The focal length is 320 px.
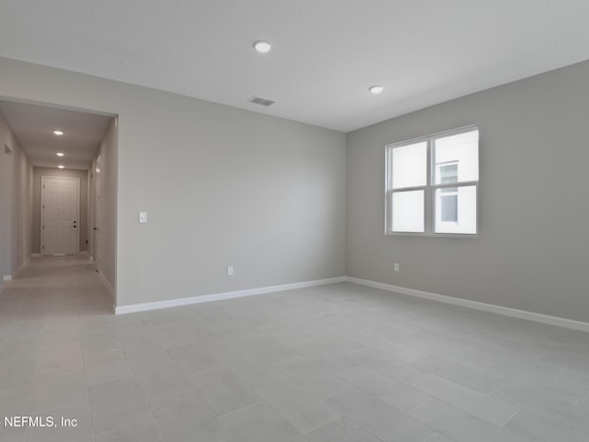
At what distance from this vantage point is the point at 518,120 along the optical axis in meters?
3.79

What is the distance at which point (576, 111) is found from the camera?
11.1 feet

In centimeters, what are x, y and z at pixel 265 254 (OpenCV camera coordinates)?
(-46, 52, 505)

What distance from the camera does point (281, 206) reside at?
5250 mm

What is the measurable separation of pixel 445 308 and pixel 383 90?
2920 mm

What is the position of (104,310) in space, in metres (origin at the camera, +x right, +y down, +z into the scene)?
(-2.36, 1.10, 3.97)

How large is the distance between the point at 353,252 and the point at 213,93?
3554mm

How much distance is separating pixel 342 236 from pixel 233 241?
2.22 meters

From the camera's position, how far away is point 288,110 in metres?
4.91

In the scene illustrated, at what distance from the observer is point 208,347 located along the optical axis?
2.82 m

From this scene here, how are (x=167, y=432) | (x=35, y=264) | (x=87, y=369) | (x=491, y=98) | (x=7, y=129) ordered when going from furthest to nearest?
(x=35, y=264) > (x=7, y=129) > (x=491, y=98) > (x=87, y=369) > (x=167, y=432)

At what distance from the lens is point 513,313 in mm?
3790

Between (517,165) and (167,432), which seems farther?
(517,165)

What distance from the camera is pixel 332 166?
5.94 metres

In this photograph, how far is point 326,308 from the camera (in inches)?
162

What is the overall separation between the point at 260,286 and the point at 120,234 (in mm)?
2098

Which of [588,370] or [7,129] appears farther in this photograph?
[7,129]

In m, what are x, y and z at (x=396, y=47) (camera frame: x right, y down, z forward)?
(0.98, -1.67, 3.09)

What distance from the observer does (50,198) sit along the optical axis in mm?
9495

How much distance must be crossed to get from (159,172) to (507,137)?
432 cm

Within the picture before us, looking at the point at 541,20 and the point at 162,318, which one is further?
the point at 162,318

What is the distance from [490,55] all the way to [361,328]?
305 cm

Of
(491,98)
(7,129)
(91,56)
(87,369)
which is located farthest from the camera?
(7,129)
